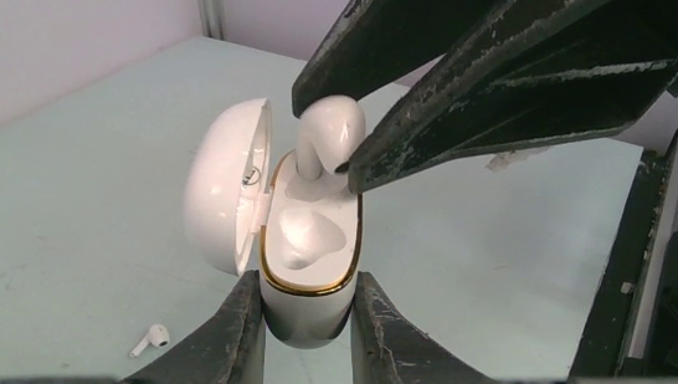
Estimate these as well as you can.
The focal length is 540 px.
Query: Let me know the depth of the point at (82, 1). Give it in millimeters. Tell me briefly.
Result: The distance from the camera to the point at (82, 1) is 724 mm.
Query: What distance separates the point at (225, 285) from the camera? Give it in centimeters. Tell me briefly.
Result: The z-distance from the camera to the point at (225, 285) is 45.6 cm.
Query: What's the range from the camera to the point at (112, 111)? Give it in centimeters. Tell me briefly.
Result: Looking through the camera, the point at (112, 111) is about 70.4 cm away.
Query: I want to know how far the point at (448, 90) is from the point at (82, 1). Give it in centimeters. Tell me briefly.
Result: The distance of the point at (448, 90) from the point at (82, 1) is about 75.7 cm.
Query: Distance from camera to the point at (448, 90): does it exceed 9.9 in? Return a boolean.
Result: False
